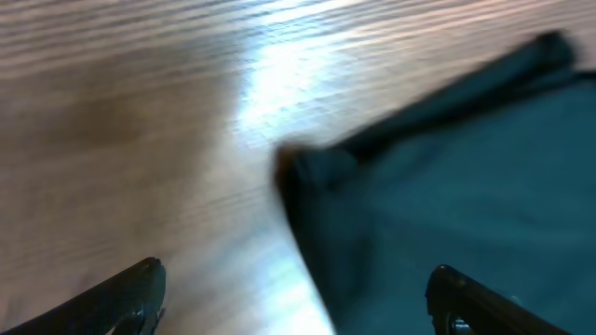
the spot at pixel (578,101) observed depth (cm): 18.2
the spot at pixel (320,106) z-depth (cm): 15.0
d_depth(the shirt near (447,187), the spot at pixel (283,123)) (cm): 2.9
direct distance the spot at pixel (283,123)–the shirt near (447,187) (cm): 10.4
